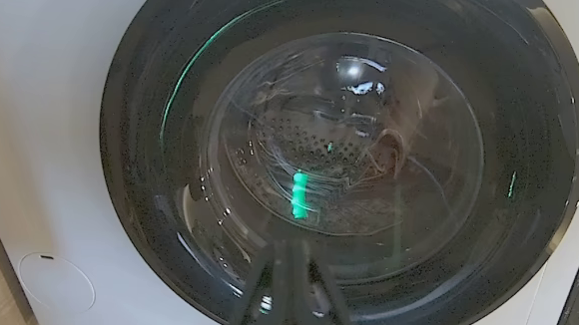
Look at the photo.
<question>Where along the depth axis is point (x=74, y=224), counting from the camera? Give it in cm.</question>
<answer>60.4 cm.</answer>
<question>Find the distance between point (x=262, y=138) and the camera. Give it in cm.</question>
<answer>52.7 cm.</answer>
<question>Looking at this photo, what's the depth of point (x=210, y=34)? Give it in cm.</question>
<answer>44.5 cm.</answer>
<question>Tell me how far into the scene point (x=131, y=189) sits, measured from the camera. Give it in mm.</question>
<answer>517 mm.</answer>
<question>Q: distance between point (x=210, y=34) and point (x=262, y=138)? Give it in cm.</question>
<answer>12.7 cm.</answer>
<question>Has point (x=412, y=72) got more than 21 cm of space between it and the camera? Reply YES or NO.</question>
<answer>YES.</answer>
